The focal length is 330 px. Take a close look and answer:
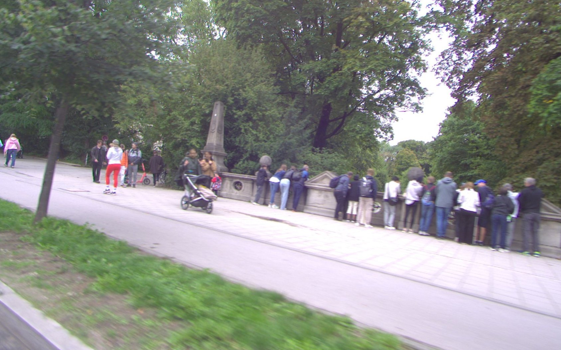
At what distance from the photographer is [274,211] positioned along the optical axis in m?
11.6

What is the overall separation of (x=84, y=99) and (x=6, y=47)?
1026mm

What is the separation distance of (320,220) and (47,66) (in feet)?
25.0

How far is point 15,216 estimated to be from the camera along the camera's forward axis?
20.1 feet

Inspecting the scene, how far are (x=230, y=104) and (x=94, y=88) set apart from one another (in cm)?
1011

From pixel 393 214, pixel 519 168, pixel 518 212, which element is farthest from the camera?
pixel 519 168

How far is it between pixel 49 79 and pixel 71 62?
24.9 inches

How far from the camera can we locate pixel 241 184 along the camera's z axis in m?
16.3

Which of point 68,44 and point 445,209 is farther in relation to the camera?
point 445,209

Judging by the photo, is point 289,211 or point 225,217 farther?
point 289,211

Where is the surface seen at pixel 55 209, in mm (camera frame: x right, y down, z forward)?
(-4936, 740, 7414)

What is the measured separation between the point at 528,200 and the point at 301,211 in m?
6.87

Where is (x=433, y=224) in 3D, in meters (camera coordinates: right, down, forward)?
(4.62, 1.43, 9.68)

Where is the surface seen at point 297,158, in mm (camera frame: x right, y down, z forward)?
(812, -737, 15194)

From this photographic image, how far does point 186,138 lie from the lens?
15.5m

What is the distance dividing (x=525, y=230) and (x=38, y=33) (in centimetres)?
1023

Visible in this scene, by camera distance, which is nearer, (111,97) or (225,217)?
(111,97)

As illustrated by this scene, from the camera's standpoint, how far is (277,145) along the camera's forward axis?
14.7 metres

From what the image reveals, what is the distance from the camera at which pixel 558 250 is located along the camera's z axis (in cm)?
789

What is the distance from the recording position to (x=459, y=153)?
42.7 metres

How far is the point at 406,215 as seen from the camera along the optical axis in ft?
32.4

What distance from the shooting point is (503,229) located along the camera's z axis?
802 cm

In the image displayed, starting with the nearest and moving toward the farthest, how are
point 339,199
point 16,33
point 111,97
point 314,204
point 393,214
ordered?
point 16,33 → point 111,97 → point 393,214 → point 339,199 → point 314,204
